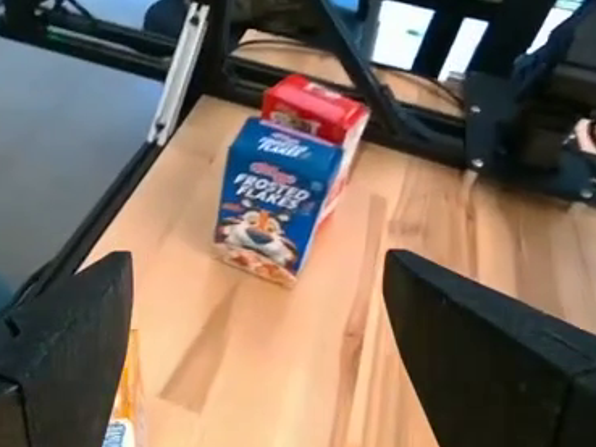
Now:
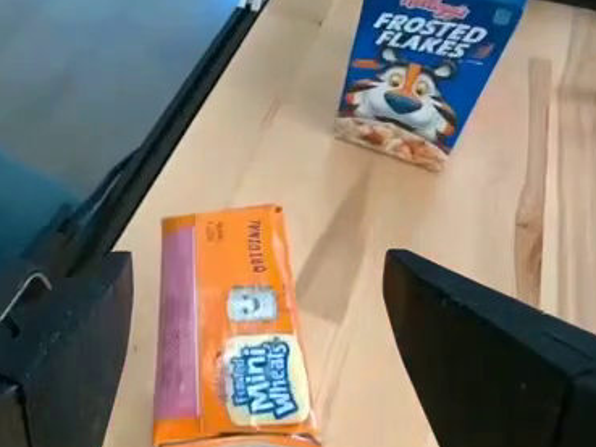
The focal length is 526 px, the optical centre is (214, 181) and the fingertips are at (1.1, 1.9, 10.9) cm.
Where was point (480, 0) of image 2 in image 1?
[302, 173]
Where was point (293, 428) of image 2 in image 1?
out of view
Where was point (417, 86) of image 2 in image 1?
[268, 225]
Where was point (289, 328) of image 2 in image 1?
[128, 417]
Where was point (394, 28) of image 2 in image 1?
[248, 184]
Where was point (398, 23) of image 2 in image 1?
[250, 181]
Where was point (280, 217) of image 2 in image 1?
[138, 337]
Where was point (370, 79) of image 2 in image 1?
[235, 218]
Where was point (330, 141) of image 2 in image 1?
[209, 260]
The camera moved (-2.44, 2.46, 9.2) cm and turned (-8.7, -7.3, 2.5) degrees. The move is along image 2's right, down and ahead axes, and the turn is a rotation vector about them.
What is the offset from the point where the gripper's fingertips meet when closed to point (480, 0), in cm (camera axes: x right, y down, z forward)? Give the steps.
Same point in image 1: (302, 173)
Lens distortion: small
With the camera's turn undone = (302, 173) rotated by (8.7, 7.3, -2.5) degrees = (373, 85)
Disparity in x = 373 - 480 = -107 px
Pixels from centre = 373 - 214 = 159 px
Depth = (focal length * move right - pixels from centre * move ahead) / disparity = (526 * (-2.44) - 159 * 9.2) / (-107) = (-1283.44 - 1462.8) / (-107) = -2746.24 / (-107) = 25.7 cm
Right of the camera: about 13.2 cm
Down from the camera: about -8.9 cm
Offset = (right, down, depth) - fingertips = (13.2, -8.9, 25.7) - (1.1, 1.9, 10.9) = (12.1, -10.8, 14.8) cm
Between the fingers? no
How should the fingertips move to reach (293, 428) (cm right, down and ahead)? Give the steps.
Same point in image 1: out of view, so can't triangulate
Estimated depth: about 12.9 cm
Right of the camera = (x - centre x) * depth / focal length = (293 - 214) * 12.9 / 526 = 1.9 cm
Down from the camera = (y - centre y) * depth / focal length = (428 - 181) * 12.9 / 526 = 6.1 cm
Offset = (right, down, depth) - fingertips = (1.9, 6.1, 12.9) - (1.1, 1.9, 10.9) = (0.8, 4.2, 2.0) cm
Between the fingers? no
